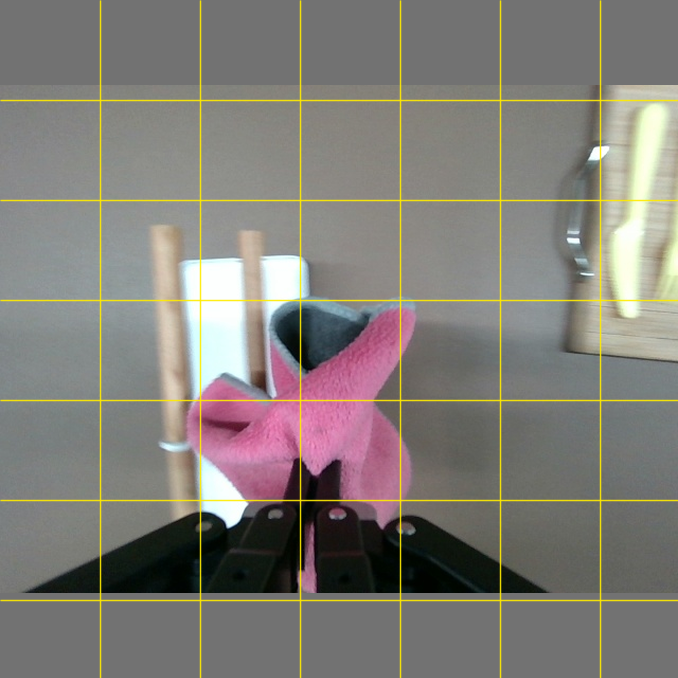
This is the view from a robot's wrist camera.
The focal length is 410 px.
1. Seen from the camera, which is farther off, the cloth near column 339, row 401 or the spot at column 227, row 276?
the spot at column 227, row 276
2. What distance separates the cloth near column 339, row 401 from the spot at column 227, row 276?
around 23.3 cm
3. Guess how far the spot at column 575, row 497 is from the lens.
around 37.0 cm
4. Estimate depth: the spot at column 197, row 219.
around 34.7 cm
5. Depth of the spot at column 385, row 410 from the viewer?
around 36.1 cm
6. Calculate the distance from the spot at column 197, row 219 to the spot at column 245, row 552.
around 31.3 cm
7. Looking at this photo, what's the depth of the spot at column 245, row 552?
around 9.3 cm
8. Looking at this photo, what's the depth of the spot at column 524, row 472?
around 36.7 cm
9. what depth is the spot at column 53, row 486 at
around 35.5 cm
